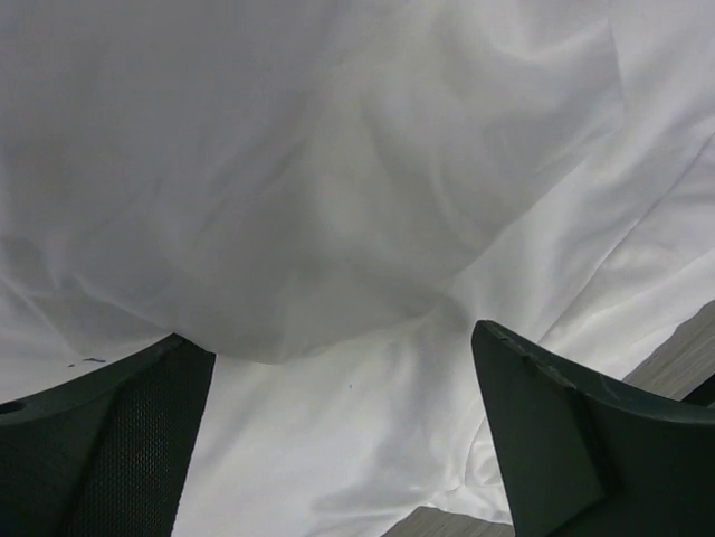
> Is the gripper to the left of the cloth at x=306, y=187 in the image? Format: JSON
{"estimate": false}
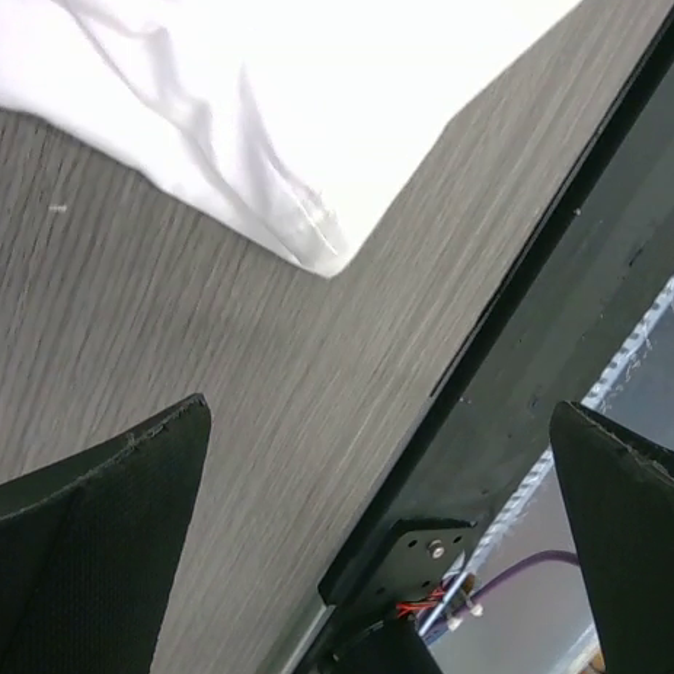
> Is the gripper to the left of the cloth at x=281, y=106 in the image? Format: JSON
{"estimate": false}
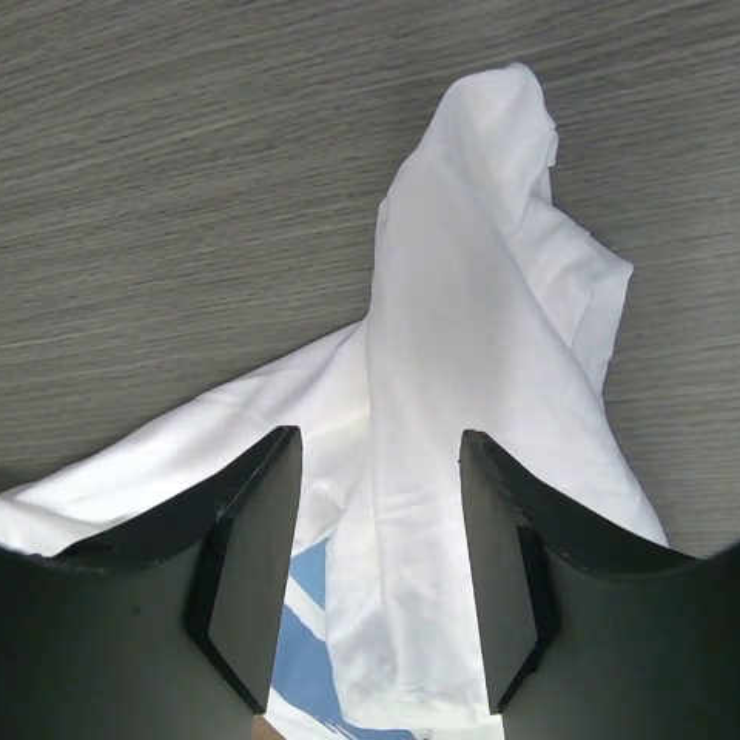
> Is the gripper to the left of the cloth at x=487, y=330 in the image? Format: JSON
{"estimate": true}
